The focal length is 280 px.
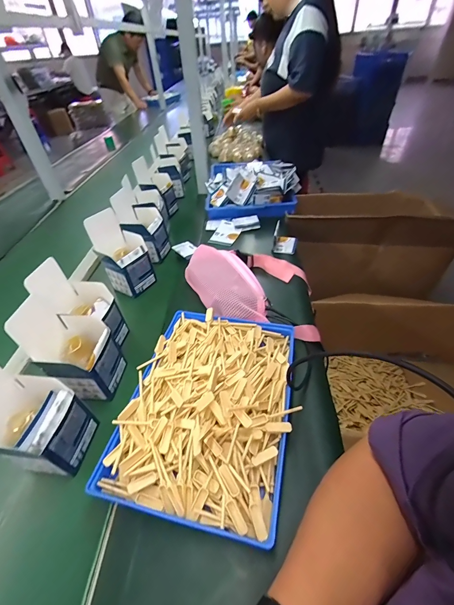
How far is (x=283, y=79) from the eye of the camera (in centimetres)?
111.1

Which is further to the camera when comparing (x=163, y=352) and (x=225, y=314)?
(x=225, y=314)

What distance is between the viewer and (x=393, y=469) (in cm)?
28.8

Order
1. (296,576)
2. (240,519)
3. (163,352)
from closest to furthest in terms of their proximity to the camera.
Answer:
(296,576)
(240,519)
(163,352)

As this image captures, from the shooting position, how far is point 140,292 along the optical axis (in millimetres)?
686

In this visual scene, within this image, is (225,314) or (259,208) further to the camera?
(259,208)

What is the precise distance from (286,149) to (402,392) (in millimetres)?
1159

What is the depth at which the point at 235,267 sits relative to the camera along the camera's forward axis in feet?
2.013

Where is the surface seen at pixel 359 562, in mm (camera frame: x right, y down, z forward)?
(122, 239, 258)

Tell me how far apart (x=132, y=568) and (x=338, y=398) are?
2.226 feet

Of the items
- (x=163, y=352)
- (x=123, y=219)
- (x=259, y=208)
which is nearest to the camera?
(x=163, y=352)

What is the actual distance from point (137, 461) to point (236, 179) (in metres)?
0.768

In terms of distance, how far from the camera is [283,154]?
139.4cm

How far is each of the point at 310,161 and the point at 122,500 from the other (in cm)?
144.4

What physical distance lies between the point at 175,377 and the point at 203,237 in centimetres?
53.2

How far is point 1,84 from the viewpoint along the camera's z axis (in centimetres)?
83.7

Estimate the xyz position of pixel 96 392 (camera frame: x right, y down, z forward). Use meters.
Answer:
(-0.215, 0.149, 0.462)

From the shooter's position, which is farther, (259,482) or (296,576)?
(259,482)

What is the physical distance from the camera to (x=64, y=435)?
372mm

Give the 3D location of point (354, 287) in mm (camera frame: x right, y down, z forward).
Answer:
(521, -63, 1150)

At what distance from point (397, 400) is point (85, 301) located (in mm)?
923

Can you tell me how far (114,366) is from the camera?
1.601 feet

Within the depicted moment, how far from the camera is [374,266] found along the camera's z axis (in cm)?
106.3
